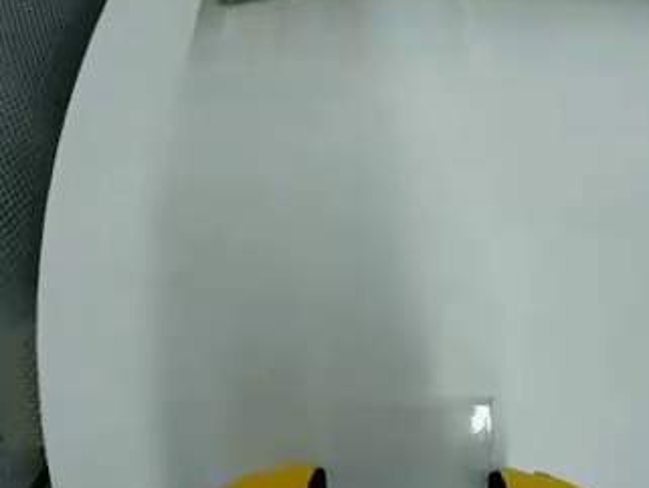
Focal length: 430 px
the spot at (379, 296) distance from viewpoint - 13.0 centimeters
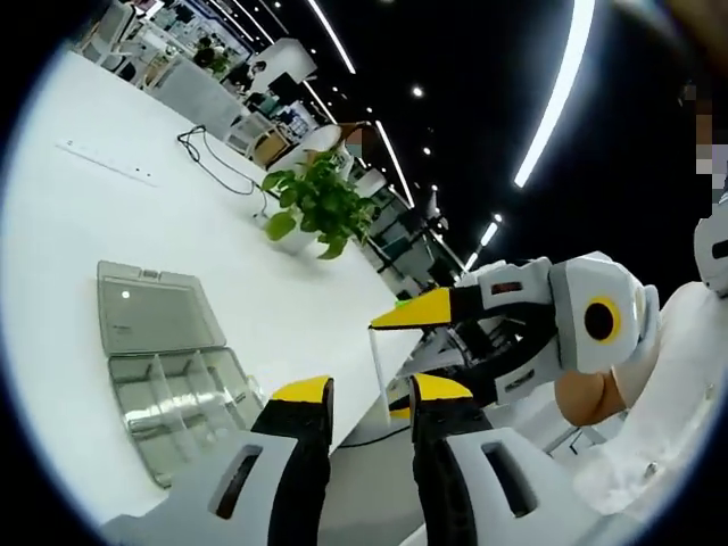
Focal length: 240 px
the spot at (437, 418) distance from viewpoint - 6.8 centimeters
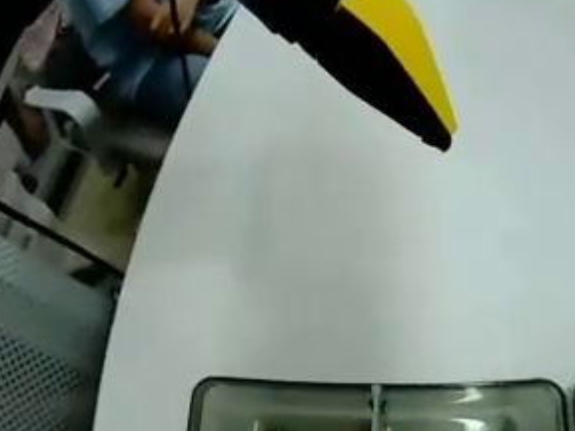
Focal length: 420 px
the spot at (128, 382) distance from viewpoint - 18.3 centimeters
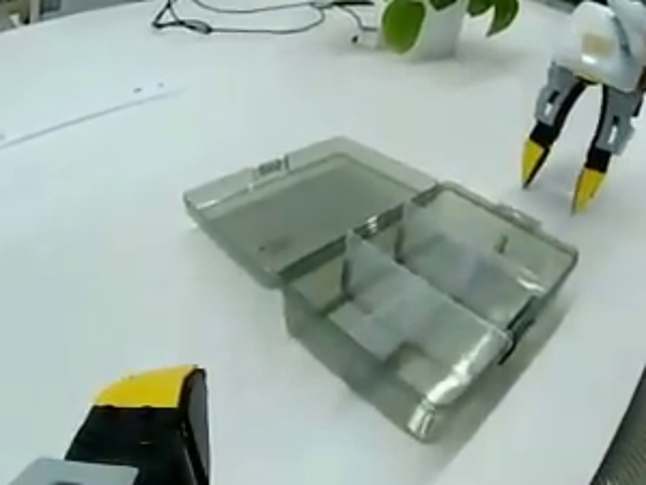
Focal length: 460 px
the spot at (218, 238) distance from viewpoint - 29.7 centimeters
